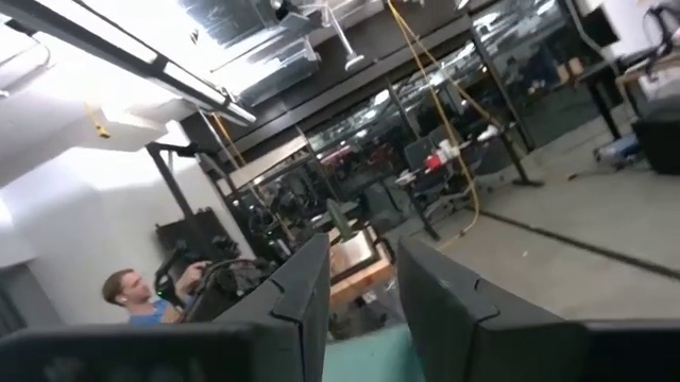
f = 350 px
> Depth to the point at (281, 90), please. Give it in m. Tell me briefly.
Roughly 4.92 m from the viewpoint.
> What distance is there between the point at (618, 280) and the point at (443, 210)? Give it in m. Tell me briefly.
Around 2.74 m.
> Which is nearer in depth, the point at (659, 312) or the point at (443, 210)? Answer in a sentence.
That would be the point at (659, 312).
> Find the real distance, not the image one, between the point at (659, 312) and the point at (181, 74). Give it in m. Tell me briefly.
approx 3.00 m
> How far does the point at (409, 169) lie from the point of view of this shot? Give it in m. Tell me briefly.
Around 4.43 m.
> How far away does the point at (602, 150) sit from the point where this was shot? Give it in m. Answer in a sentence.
Its depth is about 3.48 m.
